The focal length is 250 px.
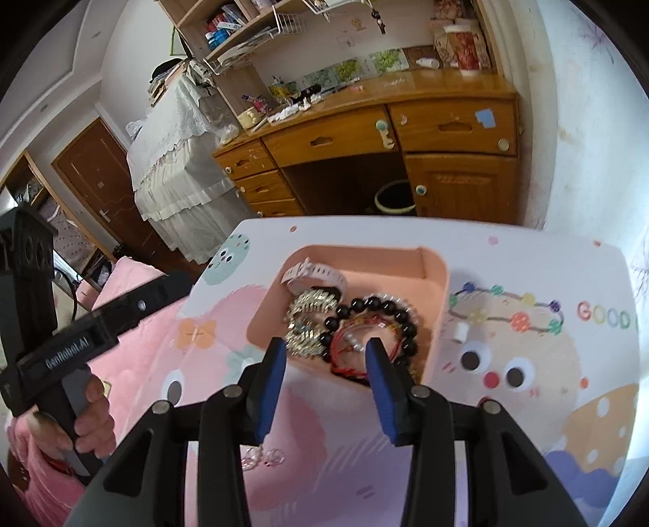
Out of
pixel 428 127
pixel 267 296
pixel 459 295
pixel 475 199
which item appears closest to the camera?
pixel 459 295

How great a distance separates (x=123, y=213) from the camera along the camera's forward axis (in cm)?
233.7

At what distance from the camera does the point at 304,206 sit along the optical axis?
3.497 ft

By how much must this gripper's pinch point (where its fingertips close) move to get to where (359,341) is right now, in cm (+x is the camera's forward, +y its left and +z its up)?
(9.8, -3.1, -2.1)

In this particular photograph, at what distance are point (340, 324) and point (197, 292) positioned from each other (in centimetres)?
31.0

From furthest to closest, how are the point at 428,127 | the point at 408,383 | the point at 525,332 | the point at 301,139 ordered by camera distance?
the point at 301,139, the point at 428,127, the point at 525,332, the point at 408,383

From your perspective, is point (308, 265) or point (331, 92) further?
point (331, 92)

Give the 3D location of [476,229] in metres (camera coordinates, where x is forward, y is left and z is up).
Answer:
(0.249, -0.178, 0.059)

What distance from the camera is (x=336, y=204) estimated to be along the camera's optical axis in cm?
122.5

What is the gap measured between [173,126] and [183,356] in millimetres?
1273

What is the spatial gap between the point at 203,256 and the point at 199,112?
1.067m

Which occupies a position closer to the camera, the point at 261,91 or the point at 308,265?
the point at 308,265

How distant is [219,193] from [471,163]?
1.148 m

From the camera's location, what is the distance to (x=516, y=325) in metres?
0.172

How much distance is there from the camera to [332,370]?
0.209 metres

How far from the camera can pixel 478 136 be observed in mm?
457

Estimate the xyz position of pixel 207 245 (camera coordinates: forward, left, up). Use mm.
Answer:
(1615, 838, 245)

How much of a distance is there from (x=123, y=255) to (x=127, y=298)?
3234 millimetres

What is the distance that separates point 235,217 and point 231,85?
0.744 m

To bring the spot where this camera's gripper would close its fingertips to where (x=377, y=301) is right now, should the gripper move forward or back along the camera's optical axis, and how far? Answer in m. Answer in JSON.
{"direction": "forward", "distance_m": 0.099}

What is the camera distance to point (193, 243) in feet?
5.258

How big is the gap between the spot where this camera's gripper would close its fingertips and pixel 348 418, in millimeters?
109

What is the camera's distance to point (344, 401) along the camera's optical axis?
20.4cm

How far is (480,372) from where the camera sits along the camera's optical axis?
16.7 cm

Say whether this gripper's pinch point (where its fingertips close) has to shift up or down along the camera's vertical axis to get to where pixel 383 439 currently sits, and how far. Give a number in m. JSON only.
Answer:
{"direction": "down", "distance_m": 0.095}

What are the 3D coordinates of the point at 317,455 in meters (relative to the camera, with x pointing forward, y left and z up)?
(0.180, 0.007, -0.157)

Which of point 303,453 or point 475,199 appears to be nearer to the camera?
point 303,453
